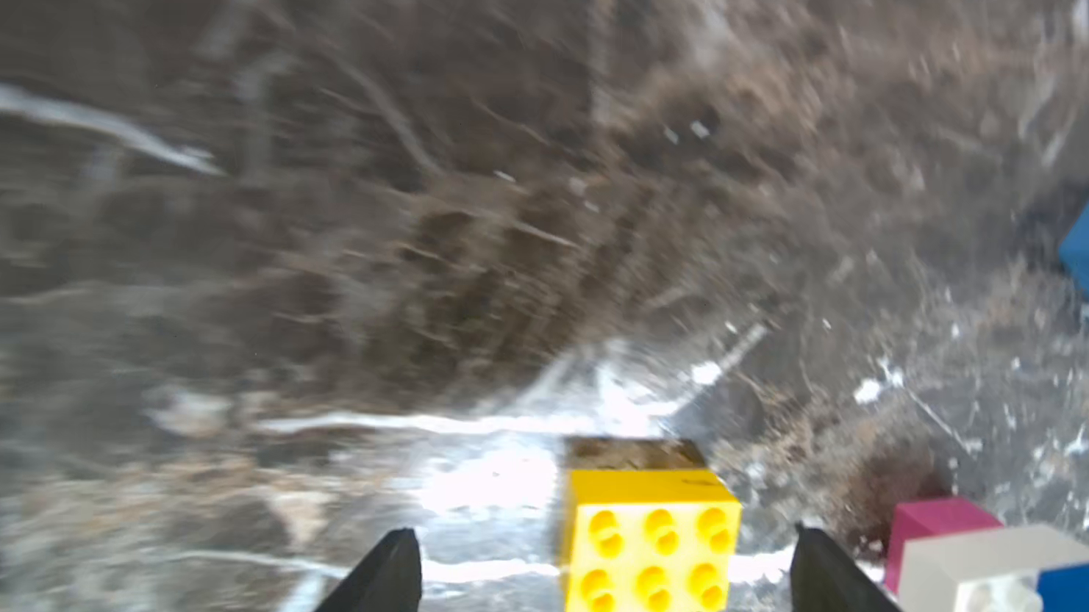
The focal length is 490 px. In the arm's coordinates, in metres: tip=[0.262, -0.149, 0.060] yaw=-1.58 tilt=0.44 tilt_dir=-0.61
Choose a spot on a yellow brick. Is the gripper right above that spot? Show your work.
Yellow brick: pixel (649, 550)
Going straight down, the gripper lands at: (557, 441)
Error right in the image ~ 0.022 m
Error up in the image ~ -0.024 m
Image right, in the arm's axes = (cos(yaw), sin(yaw)) = (cos(-1.58), sin(-1.58)) = (-0.009, -1.000)
Image up, in the arm's axes = (-sin(yaw), cos(yaw)) = (1.000, -0.009)
Move = error right * image right + error up * image up = 0.022 * (-0.009, -1.000) + (-0.024) * (1.000, -0.009) = (-0.024, -0.022) m
Goal = tip + move = (0.262, -0.149) + (-0.024, -0.022) = (0.238, -0.171) m
Distance to move = sqrt((-0.024)**2 + (-0.022)**2) = 0.033 m
Lined up (within 0.02 m)? 0.033 >= 0.02, so no
